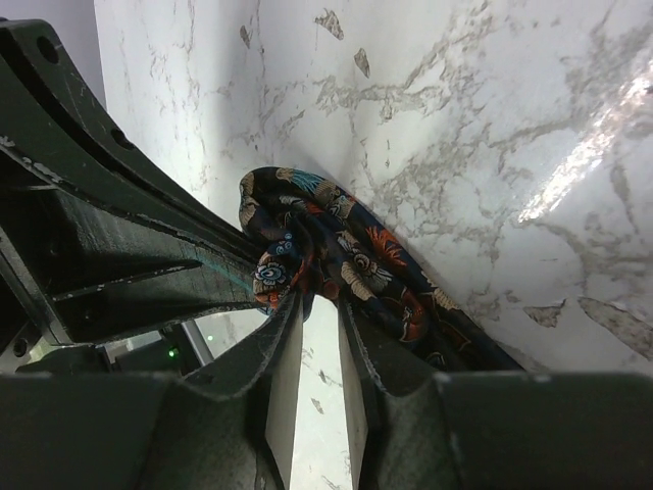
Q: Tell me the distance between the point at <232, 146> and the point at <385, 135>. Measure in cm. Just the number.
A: 11.8
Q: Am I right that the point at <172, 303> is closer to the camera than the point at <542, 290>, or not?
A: no
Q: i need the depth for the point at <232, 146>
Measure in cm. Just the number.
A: 22.1
